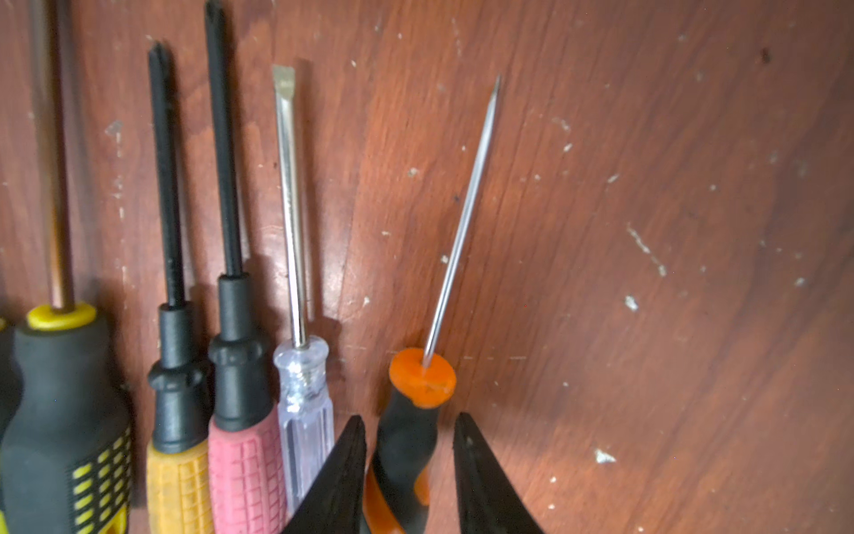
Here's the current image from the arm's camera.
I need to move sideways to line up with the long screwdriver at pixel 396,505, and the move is 0.007 m left.
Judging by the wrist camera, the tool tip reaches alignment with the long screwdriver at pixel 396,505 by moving down.
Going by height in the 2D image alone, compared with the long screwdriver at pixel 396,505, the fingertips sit higher.
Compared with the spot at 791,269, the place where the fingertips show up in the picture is lower.
